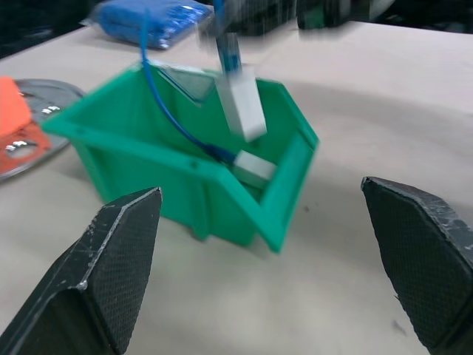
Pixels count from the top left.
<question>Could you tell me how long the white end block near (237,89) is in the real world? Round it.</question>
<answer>around 4 cm</answer>
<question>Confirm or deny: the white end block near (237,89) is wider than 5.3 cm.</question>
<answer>nope</answer>
